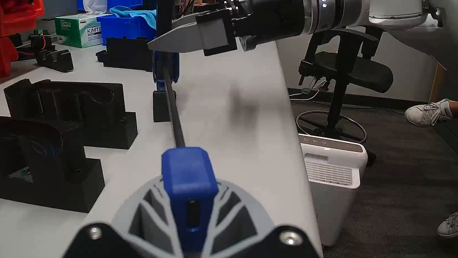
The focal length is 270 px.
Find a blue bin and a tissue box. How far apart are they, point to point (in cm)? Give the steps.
Blue bin: at (131, 28), depth ≈ 67.4 cm
Tissue box: at (79, 29), depth ≈ 67.3 cm
Difference across the image ≈ 13.6 cm
Depth difference = 67.4 - 67.3 = 0.1 cm
Total distance = √(difference across the image² + depth difference²) = √(13.6² + 0.1²) = 13.6 cm
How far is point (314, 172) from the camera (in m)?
1.040
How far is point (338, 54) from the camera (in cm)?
134.5
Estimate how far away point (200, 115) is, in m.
0.341
